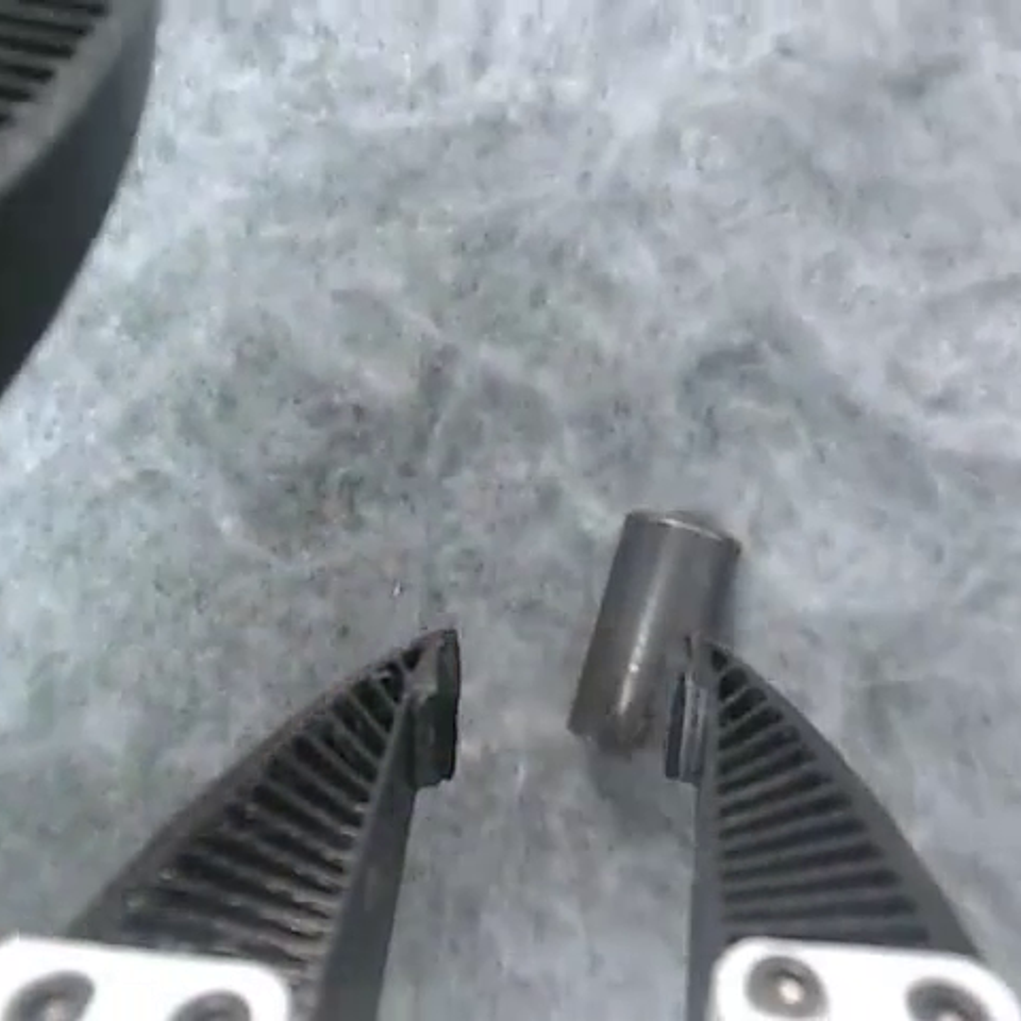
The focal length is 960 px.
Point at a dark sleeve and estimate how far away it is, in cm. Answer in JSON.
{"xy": [658, 617], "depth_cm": 15.1}
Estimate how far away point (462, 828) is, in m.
0.156
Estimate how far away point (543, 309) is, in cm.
16.2
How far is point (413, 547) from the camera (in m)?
0.160
